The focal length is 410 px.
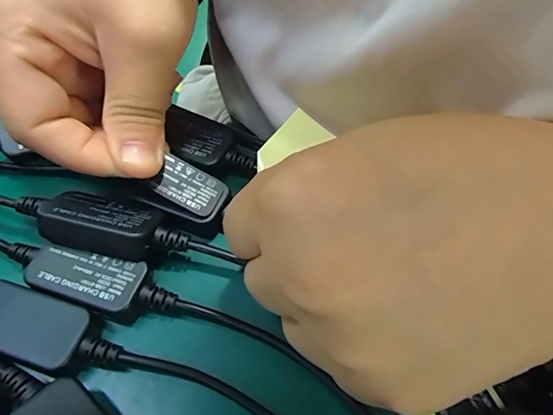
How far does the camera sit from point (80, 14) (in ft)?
0.435

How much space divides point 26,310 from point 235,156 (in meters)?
0.095

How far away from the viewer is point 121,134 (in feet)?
0.474

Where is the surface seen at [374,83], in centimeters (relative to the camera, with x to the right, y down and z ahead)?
(3.2, -4.0, 13.3)

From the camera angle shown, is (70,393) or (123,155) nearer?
(70,393)

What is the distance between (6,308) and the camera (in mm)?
140

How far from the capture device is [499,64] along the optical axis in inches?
4.14

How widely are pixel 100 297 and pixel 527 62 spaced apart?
0.143 m

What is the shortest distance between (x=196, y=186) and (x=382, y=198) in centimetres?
9.2

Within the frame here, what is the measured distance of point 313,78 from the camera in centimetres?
15.5

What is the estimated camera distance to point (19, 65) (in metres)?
0.128

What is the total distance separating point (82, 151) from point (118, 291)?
0.050m

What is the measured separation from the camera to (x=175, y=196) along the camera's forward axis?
0.156m

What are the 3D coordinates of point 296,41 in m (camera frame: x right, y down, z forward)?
(0.008, -0.062, 0.155)

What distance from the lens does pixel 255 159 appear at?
0.174m

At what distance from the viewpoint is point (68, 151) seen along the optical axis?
141 mm

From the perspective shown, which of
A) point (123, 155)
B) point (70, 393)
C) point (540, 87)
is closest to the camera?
point (540, 87)

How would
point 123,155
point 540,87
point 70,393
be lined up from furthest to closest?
point 123,155
point 70,393
point 540,87

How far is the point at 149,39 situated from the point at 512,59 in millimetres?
107

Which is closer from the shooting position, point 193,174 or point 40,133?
point 40,133

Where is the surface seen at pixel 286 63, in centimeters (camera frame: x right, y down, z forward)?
(0.4, -5.7, 16.5)

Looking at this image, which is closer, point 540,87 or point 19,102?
point 540,87
